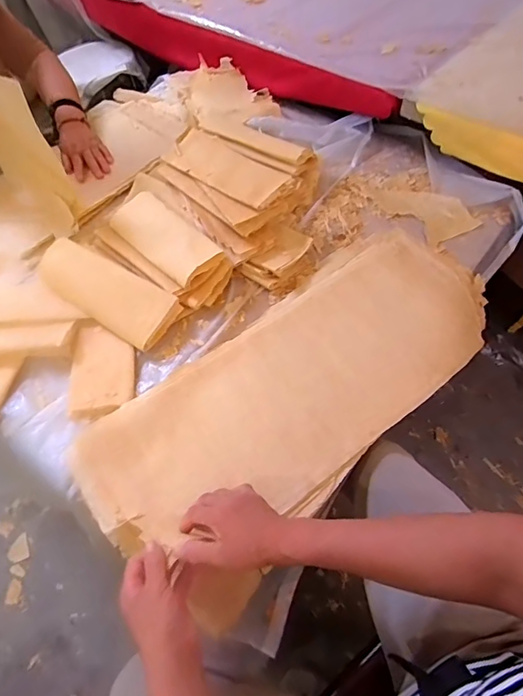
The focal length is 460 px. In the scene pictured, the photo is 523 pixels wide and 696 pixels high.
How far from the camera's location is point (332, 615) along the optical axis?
952mm

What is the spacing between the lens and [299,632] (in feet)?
3.086

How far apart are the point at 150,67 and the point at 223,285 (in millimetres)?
1174

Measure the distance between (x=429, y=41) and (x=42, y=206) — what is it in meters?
0.970

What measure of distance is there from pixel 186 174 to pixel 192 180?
0.075ft

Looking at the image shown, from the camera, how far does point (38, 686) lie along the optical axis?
3.061ft

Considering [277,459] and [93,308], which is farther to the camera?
[93,308]

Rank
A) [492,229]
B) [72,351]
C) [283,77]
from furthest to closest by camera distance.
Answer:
1. [283,77]
2. [492,229]
3. [72,351]

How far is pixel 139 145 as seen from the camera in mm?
1110

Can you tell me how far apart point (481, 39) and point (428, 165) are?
0.317 metres

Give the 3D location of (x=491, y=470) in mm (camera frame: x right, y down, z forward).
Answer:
(543, 289, 1077)

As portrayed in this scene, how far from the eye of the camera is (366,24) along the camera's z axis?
3.866ft

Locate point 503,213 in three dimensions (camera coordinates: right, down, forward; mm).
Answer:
(469, -260, 883)

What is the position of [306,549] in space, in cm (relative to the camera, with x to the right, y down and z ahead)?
(4.8, 21.4, 48.5)

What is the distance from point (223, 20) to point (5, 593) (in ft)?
5.033

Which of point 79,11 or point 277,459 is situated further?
point 79,11

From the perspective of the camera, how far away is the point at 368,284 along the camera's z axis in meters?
0.817

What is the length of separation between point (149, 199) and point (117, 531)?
2.094ft

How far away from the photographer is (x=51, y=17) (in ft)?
5.561

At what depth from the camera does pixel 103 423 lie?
0.669m

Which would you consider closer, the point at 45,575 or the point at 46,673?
the point at 46,673

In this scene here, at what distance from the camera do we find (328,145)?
101.7cm

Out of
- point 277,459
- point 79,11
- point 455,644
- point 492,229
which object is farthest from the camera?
point 79,11
